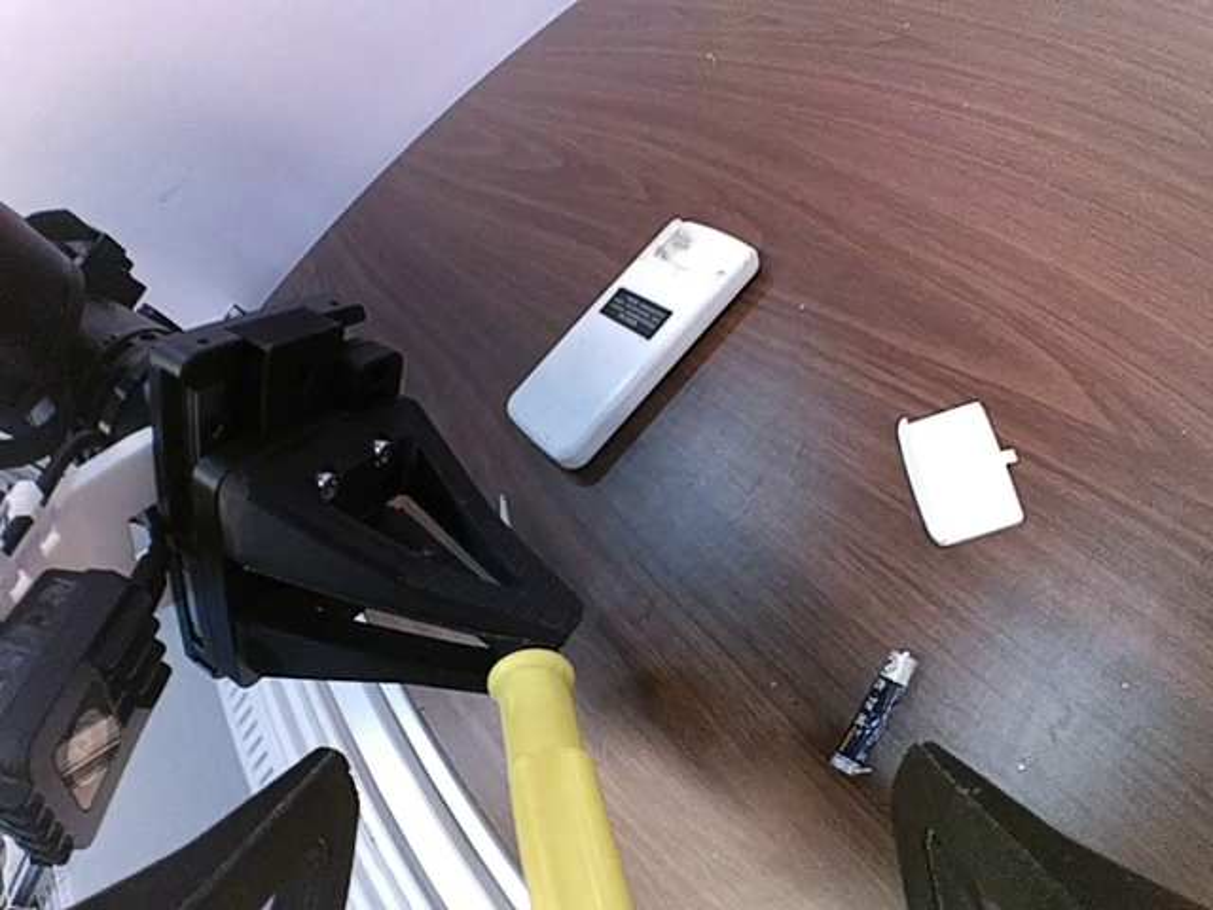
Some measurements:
Q: Okay, the small white flat cover versus the white remote control: which one's closer to the camera?
1) the white remote control
2) the small white flat cover
A: 2
Q: How long is it, the white remote control?
1) 132 millimeters
2) 64 millimeters
A: 1
